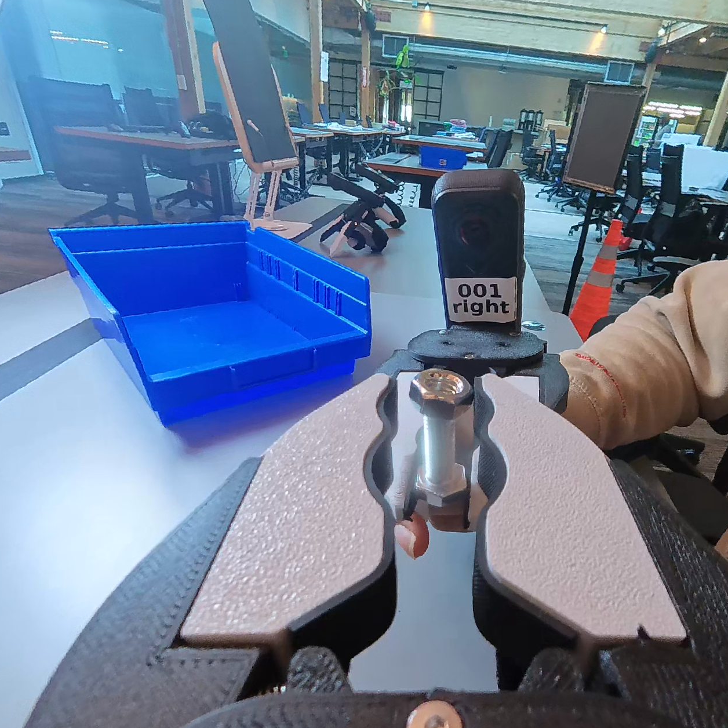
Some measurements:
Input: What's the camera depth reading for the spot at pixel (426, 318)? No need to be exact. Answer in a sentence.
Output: Measured from the camera, the spot at pixel (426, 318) is 27 in away.
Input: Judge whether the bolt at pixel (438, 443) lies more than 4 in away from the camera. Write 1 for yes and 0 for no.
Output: 1
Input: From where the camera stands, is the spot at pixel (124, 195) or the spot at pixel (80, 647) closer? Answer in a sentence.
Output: Between the spot at pixel (124, 195) and the spot at pixel (80, 647), the one more in the foreground is the spot at pixel (80, 647).
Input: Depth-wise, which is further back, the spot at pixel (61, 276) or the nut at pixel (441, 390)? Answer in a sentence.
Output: For the spot at pixel (61, 276) versus the nut at pixel (441, 390), the deeper object is the spot at pixel (61, 276).
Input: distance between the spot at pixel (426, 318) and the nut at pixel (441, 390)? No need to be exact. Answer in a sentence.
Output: distance from the spot at pixel (426, 318) to the nut at pixel (441, 390) is roughly 22 in
